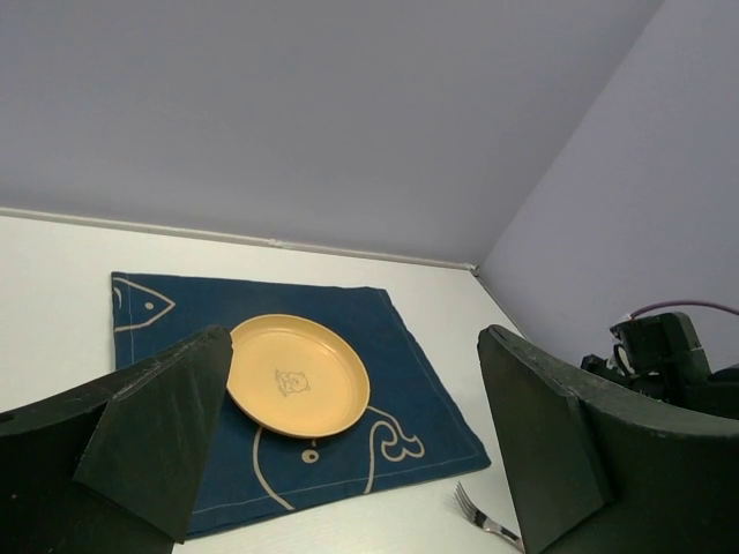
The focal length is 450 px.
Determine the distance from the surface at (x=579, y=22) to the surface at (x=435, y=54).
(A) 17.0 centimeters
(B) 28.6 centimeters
B
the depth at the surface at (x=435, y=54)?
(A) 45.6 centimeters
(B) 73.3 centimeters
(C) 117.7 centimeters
B
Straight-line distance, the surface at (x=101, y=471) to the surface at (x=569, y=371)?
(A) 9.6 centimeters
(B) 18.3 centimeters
A
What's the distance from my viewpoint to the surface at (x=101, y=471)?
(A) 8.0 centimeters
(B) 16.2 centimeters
A
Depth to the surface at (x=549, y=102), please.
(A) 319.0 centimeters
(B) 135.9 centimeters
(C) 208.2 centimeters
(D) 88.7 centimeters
D
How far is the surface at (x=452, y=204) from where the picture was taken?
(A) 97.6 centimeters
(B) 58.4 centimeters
A
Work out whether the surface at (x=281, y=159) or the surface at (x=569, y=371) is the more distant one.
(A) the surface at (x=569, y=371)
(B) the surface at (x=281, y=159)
B
